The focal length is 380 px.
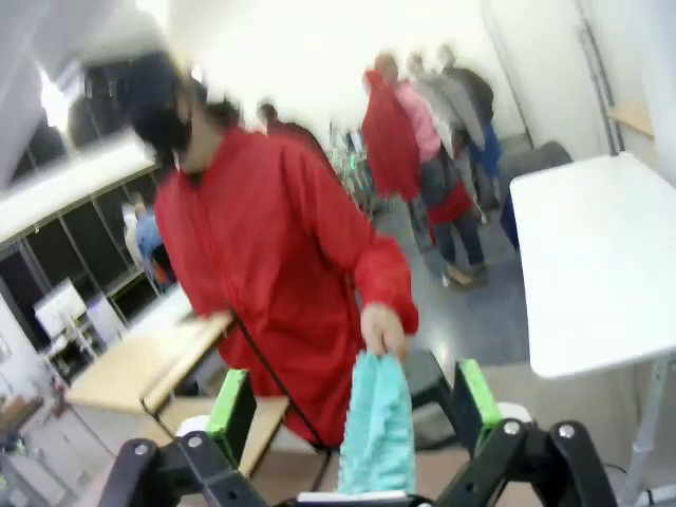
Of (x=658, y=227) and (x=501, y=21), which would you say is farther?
(x=501, y=21)

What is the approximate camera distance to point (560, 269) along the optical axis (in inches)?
33.13

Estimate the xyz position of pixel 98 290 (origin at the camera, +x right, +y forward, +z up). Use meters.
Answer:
(-4.304, 5.883, -0.475)

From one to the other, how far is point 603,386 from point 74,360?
5959mm

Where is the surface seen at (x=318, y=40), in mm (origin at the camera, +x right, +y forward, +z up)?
(-311, 5162, 3448)

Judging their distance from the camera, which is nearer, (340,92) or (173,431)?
(173,431)

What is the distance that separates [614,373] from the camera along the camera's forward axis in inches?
53.05

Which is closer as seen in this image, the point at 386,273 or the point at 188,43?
the point at 386,273

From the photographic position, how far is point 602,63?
2.454 metres

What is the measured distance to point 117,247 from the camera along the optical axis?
20.292ft

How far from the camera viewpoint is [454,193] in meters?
2.433

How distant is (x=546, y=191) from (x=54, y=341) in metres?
5.953

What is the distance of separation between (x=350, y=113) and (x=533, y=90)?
3.150 m

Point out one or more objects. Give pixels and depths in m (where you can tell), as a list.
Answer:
- person [265,275]: 0.731 m
- duster [377,428]
- shelf [149,370]: 0.509 m

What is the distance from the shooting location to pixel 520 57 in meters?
2.938

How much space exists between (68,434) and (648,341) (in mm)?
4932

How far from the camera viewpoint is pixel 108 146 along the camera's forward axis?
5524mm

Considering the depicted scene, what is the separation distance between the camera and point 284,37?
536.5 cm
